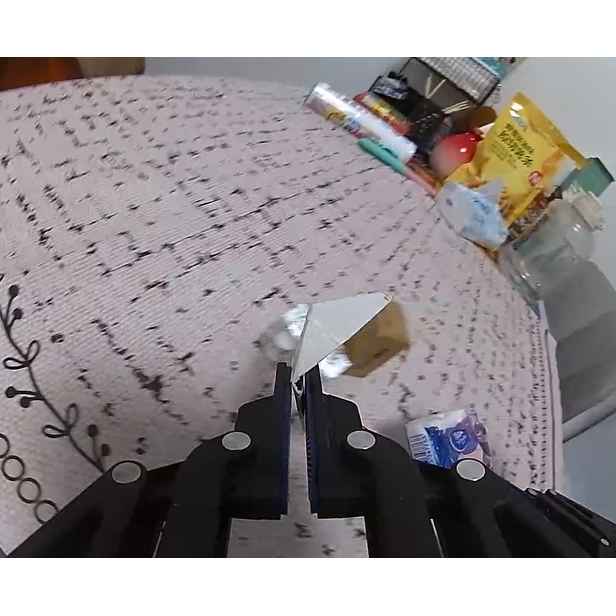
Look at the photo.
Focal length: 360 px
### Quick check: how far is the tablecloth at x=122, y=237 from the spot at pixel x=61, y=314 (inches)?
2.5

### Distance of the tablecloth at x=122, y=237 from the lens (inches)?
7.2

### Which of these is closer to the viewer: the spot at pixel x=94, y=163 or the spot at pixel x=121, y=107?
spot at pixel x=94, y=163

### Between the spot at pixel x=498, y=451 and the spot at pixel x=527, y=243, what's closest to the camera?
spot at pixel x=498, y=451

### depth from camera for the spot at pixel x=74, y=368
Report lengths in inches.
5.1

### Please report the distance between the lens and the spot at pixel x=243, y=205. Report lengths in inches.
10.3

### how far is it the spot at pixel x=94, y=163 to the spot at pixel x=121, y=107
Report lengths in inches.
4.0

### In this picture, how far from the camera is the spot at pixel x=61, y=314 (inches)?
5.5

